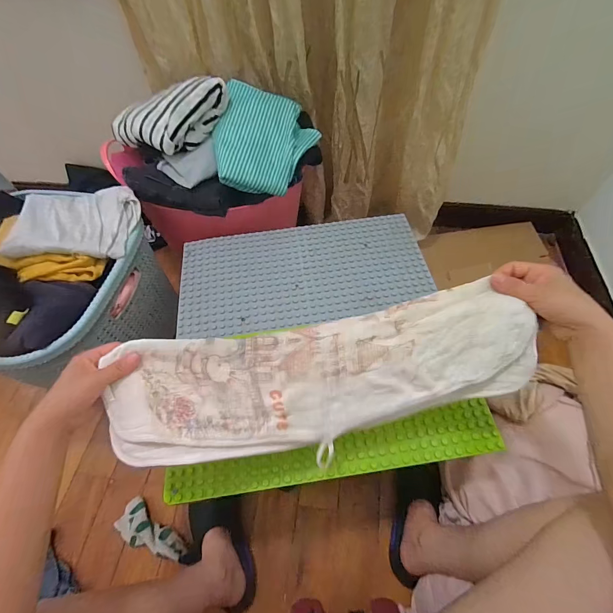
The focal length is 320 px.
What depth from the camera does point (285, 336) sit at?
397 mm

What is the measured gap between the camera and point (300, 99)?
2.431ft

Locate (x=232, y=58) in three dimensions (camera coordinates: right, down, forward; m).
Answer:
(-0.177, -0.590, 0.762)

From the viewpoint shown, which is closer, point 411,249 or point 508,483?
point 508,483

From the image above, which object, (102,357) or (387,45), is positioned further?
(387,45)

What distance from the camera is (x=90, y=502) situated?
0.73 meters

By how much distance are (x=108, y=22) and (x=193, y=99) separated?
30.18 inches

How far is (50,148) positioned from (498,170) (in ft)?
5.10

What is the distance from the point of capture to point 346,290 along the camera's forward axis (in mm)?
633

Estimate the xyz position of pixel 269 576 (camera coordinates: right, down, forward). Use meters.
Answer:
(-0.076, 0.550, 0.652)

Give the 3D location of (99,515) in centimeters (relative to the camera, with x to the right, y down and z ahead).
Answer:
(-46.4, 46.9, 71.6)

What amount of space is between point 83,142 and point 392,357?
4.592 ft

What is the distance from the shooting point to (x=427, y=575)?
0.56m

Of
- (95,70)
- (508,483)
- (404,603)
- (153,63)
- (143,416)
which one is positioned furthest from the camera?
(95,70)

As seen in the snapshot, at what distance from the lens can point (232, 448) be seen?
1.302ft

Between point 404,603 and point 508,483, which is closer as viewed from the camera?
point 508,483

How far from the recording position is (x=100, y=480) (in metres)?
0.75

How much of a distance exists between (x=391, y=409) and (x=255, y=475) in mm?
225

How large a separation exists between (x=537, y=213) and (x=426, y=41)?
689 millimetres

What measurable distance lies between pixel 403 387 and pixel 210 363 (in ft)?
0.80

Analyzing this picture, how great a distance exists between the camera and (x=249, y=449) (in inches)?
15.88

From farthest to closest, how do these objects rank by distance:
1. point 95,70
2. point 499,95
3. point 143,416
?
point 95,70, point 499,95, point 143,416

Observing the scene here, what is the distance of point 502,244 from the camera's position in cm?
104.1
